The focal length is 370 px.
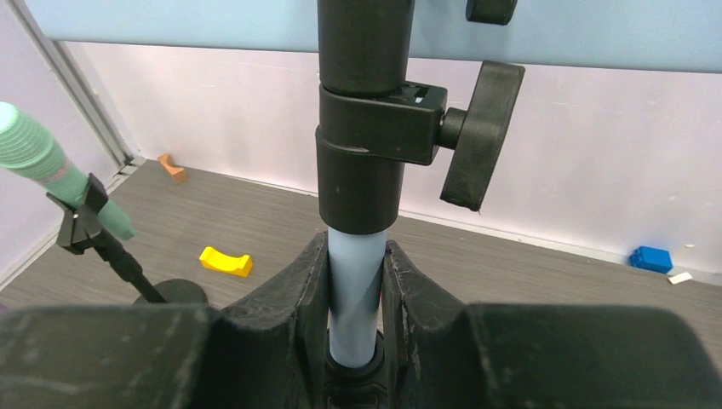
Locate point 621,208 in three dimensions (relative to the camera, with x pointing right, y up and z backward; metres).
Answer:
(0.380, -0.004, -0.537)

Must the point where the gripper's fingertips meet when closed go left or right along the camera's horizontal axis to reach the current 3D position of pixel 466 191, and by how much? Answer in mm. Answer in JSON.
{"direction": "right", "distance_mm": 28}

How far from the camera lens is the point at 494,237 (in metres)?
0.61

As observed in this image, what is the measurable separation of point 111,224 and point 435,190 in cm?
45.5

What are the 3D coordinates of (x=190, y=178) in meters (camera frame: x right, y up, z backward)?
(-0.345, 0.054, -0.732)

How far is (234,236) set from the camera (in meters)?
0.63

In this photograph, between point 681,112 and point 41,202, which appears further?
point 41,202

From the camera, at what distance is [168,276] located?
0.57 meters

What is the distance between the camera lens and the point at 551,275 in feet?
1.83

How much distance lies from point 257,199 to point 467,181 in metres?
0.64

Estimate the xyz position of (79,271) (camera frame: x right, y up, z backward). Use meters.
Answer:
(-0.457, -0.106, -0.587)

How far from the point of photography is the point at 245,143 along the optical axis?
0.68 metres

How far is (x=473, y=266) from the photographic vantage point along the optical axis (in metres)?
0.57

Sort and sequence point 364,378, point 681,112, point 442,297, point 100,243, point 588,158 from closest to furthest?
1. point 442,297
2. point 364,378
3. point 100,243
4. point 681,112
5. point 588,158

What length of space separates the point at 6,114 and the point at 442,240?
0.54 metres

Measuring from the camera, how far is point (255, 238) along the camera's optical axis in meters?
0.62

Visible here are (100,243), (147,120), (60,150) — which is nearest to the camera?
(60,150)

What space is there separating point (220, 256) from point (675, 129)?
25.19 inches

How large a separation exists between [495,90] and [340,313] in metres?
0.09

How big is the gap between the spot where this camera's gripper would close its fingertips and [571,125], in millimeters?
440

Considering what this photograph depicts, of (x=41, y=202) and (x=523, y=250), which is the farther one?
(x=41, y=202)

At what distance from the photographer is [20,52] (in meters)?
0.59

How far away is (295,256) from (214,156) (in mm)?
289

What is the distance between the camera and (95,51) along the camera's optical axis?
2.044 ft

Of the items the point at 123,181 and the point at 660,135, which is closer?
the point at 660,135

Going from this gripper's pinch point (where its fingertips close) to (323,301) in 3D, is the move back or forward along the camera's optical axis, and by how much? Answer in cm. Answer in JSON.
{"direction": "back", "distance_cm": 3.3}

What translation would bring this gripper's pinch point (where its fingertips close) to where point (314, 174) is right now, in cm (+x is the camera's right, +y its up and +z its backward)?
(-8.6, 7.4, -52.9)
